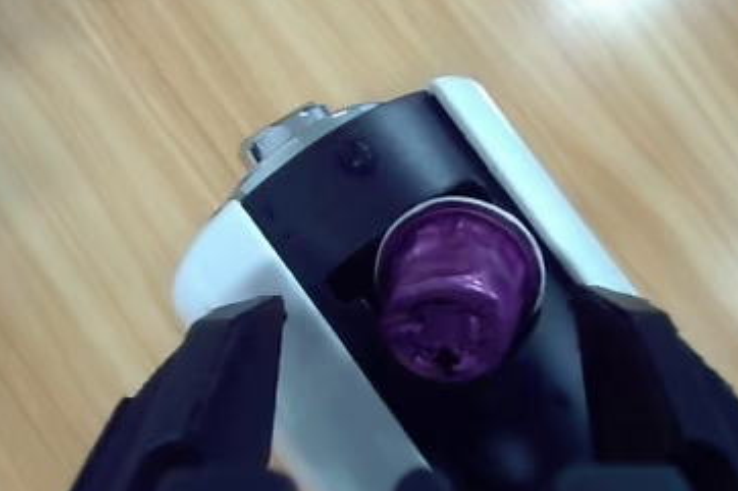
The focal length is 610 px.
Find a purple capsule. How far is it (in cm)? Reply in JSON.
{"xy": [459, 267], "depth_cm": 10.9}
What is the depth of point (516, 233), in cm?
11.6
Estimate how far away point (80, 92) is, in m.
0.334
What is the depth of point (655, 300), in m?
0.368
